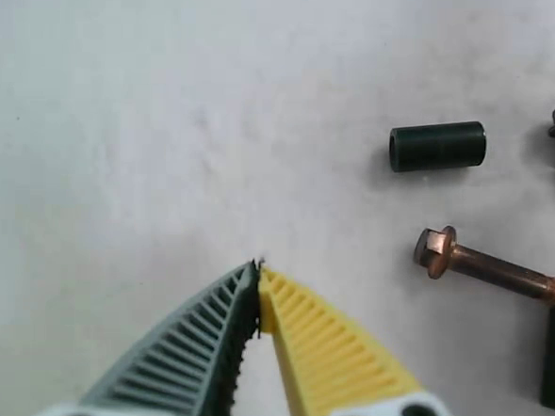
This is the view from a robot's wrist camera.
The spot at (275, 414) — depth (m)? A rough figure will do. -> roughly 0.18 meters
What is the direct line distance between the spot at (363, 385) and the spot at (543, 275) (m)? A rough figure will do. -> roughly 0.11 meters
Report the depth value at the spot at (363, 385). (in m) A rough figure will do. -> roughly 0.09 meters
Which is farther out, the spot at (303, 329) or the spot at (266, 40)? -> the spot at (266, 40)
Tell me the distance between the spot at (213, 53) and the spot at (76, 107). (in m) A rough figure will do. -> roughly 0.08 meters
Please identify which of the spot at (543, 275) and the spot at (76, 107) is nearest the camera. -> the spot at (543, 275)
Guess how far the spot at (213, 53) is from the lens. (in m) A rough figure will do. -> roughly 0.23 meters
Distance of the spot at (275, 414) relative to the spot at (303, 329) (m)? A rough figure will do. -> roughly 0.09 meters
